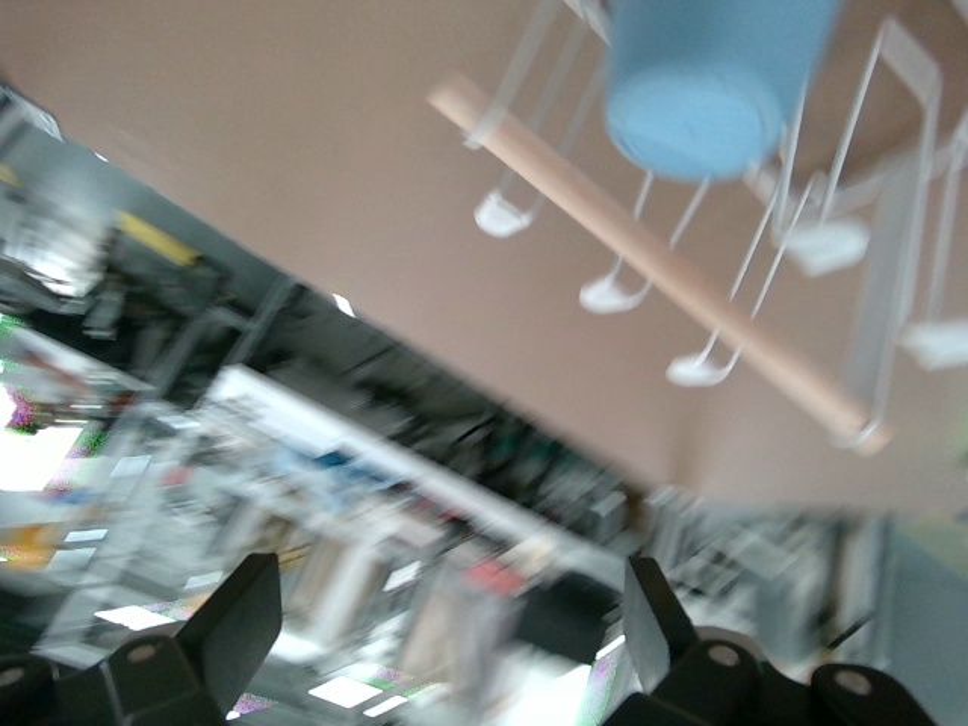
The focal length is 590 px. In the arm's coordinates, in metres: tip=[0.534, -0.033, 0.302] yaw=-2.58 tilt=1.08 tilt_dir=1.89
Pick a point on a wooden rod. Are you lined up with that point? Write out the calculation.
Wooden rod: pixel (652, 259)
Spot straight below the gripper: (600, 245)
Error right in the picture ≈ 0.019 m
Error up in the picture ≈ -0.001 m
Picture right, in the arm's axes = (cos(yaw), sin(yaw)) = (cos(-2.58), sin(-2.58)) = (-0.846, -0.533)
Picture up, in the arm's axes = (-sin(yaw), cos(yaw)) = (0.533, -0.846)
Move = error right × picture right + error up × picture up = 0.019 × (-0.846, -0.533) + (-0.001) × (0.533, -0.846) = (-0.017, -0.009) m
Target = tip + move = (0.534, -0.033) + (-0.017, -0.009) = (0.517, -0.042) m
Distance to move = √((-0.017)² + (-0.009)²) = 0.019 m
Lined up (within 0.02 m)? 0.019 < 0.02, so yes
